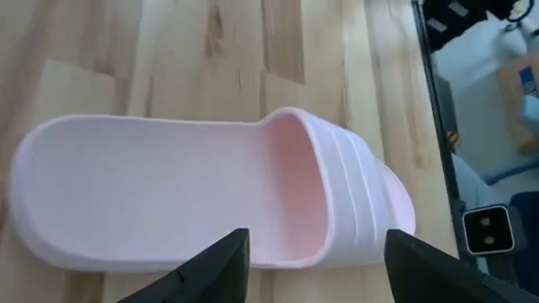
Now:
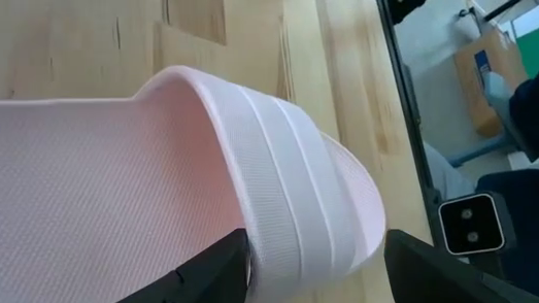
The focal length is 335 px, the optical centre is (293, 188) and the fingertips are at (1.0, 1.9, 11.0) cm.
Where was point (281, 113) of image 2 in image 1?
[350, 143]
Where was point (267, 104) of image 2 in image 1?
[342, 136]
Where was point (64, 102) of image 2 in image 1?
[211, 125]
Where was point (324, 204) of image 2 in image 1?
[374, 210]
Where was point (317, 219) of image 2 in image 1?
[369, 220]
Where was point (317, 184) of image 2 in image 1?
[371, 196]
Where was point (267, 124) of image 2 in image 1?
[342, 151]
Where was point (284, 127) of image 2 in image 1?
[352, 154]
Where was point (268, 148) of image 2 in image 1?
[343, 169]
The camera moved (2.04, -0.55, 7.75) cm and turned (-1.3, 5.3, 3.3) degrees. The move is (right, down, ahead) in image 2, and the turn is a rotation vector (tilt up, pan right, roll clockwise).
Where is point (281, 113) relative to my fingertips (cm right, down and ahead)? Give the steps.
Same point in image 1: (350, 143)
Lens distortion: small
Corrected for the turn = (350, 143) rotated by (1.3, -5.3, -3.3) degrees = (316, 133)
Parallax in x = 316 - 281 = 35 px
Pixels from centre = 316 - 293 = 23 px
Depth = (focal length × move right - pixels from centre × move ahead) / parallax = (335 × 2.04 - 23 × 7.75) / 35 = (683.4 - 178.25) / 35 = 505.15 / 35 = 14.4 cm
Right of the camera = (x - centre x) × depth / focal length = (281 - 293) × 14.4 / 335 = -0.5 cm
Down from the camera = (y - centre y) × depth / focal length = (113 - 188) × 14.4 / 335 = -3.2 cm
From the fingertips = (right, down, depth) - fingertips = (-0.5, -3.2, 14.4) - (1.0, 1.9, 11.0) = (-1.5, -5.1, 3.4) cm
Would closing now pinch that exact spot? no
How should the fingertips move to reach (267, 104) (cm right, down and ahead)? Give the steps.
Same point in image 1: (342, 136)
Lens distortion: small
Corrected for the turn = (342, 136) rotated by (1.3, -5.3, -3.3) degrees = (308, 127)
Parallax in x = 308 - 267 = 41 px
Pixels from centre = 308 - 293 = 15 px
Depth = (focal length × move right - pixels from centre × move ahead) / parallax = (335 × 2.04 - 15 × 7.75) / 41 = (683.4 - 116.25) / 41 = 567.15 / 41 = 13.8 cm
Right of the camera = (x - centre x) × depth / focal length = (267 - 293) × 13.8 / 335 = -1.1 cm
Down from the camera = (y - centre y) × depth / focal length = (104 - 188) × 13.8 / 335 = -3.5 cm
From the fingertips = (right, down, depth) - fingertips = (-1.1, -3.5, 13.8) - (1.0, 1.9, 11.0) = (-2.1, -5.4, 2.8) cm
Would closing now pinch that exact spot? no
